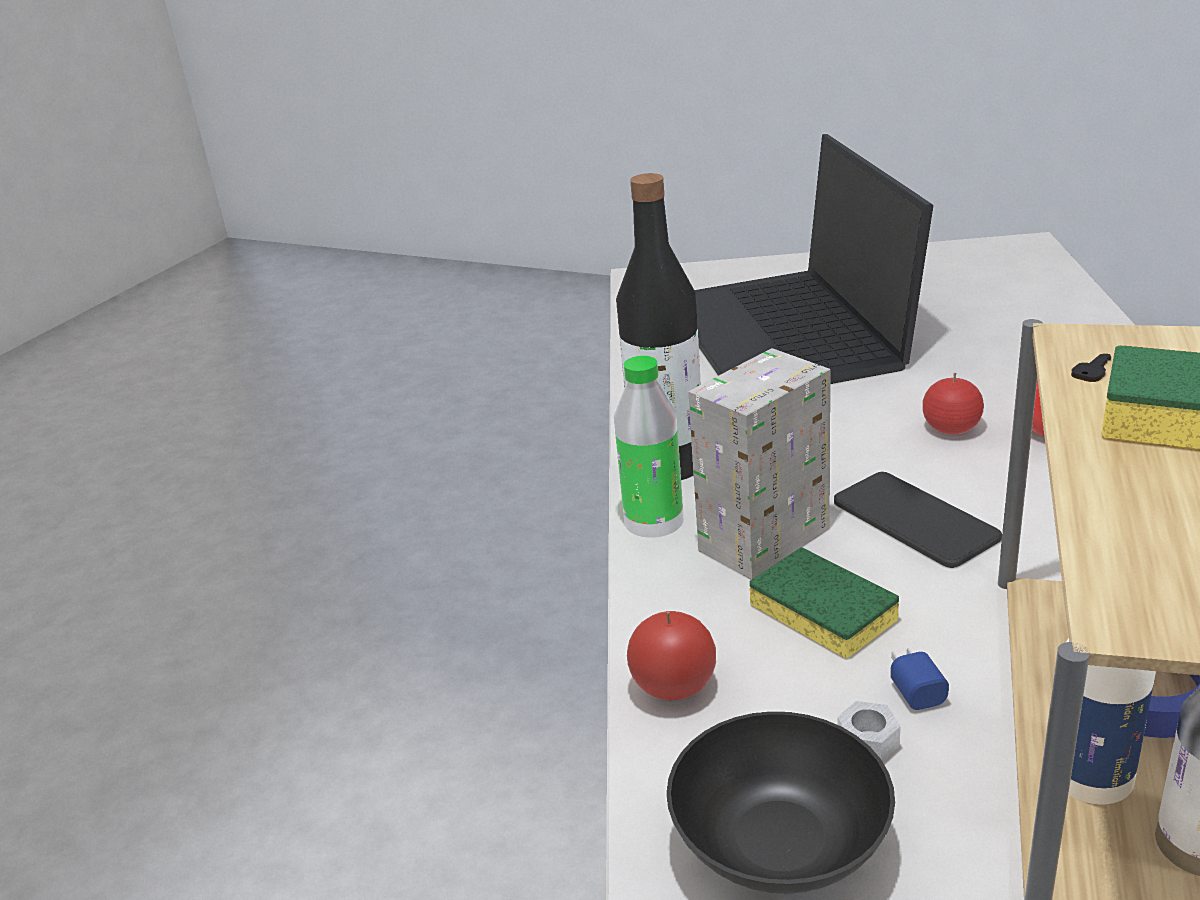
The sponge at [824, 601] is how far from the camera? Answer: approx. 950 mm
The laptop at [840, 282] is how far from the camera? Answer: approx. 1477 mm
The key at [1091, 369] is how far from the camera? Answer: approx. 789 mm
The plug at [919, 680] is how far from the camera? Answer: approx. 860 mm
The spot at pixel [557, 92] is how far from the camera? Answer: approx. 3912 mm
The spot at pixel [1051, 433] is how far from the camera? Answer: approx. 731 mm
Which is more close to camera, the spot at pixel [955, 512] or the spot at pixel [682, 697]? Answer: the spot at pixel [682, 697]
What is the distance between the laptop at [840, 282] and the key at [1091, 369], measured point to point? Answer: approx. 707 mm
